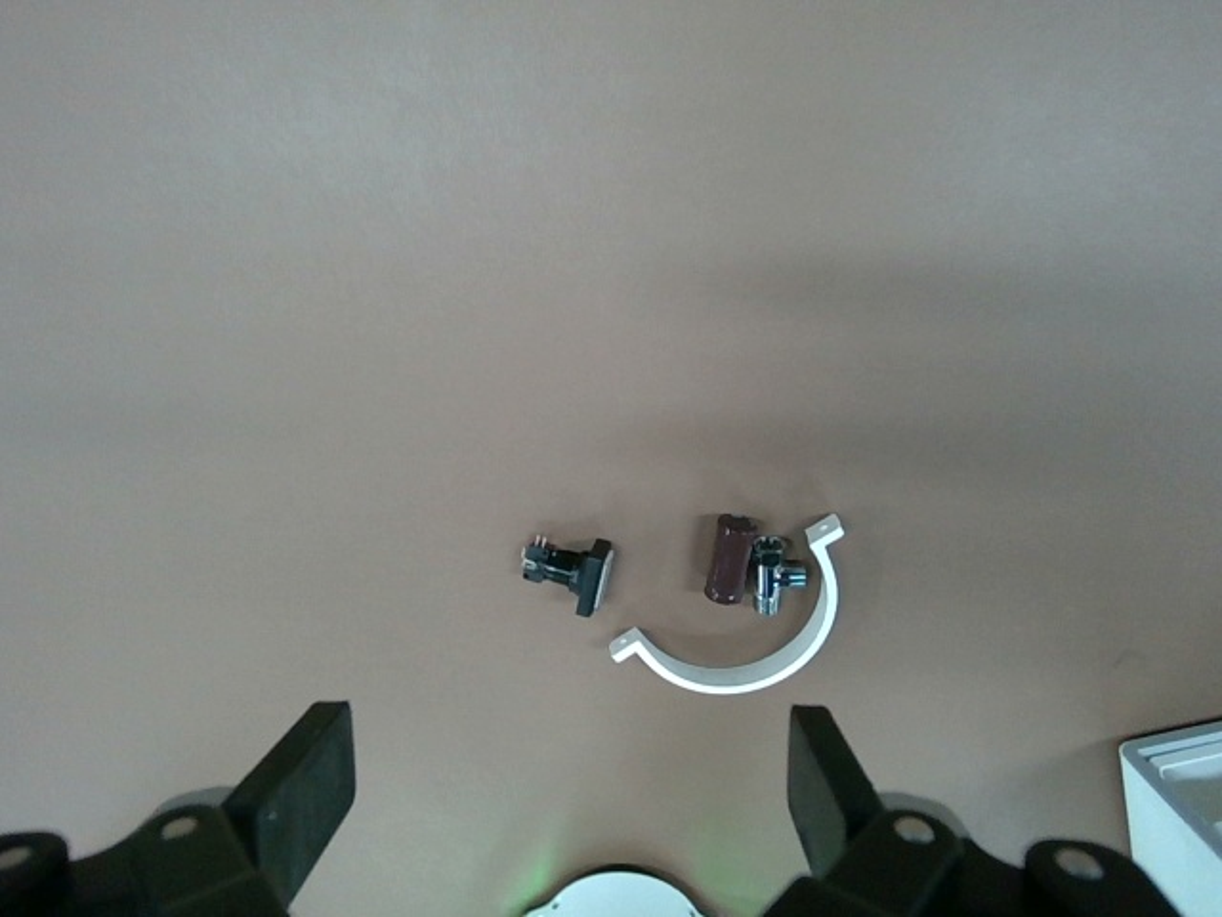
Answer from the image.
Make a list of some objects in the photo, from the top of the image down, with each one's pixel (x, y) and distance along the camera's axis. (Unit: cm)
- dark brown cylinder: [736, 535]; 53.1 cm
- white curved plastic part: [779, 665]; 57.5 cm
- white plastic box: [1173, 782]; 58.5 cm

